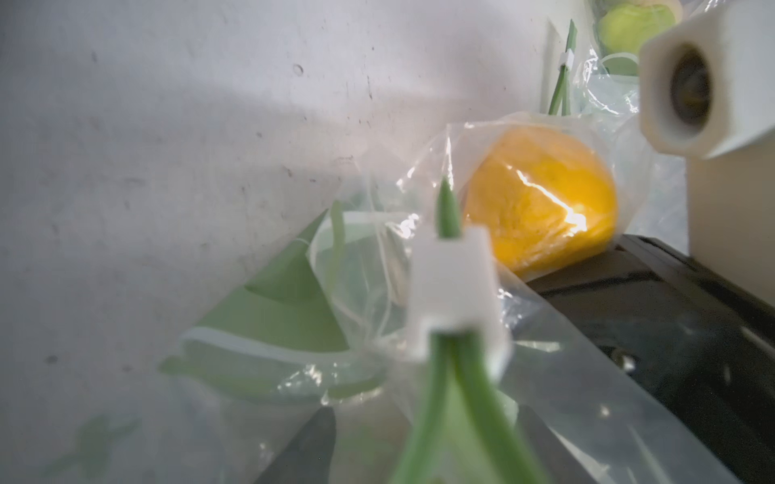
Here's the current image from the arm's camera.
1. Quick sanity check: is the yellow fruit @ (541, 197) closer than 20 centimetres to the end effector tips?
Yes.
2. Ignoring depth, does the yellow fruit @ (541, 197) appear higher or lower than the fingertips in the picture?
Higher.
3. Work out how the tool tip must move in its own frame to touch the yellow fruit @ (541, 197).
Right: 5.3 centimetres; up: 5.9 centimetres; forward: 3.9 centimetres.
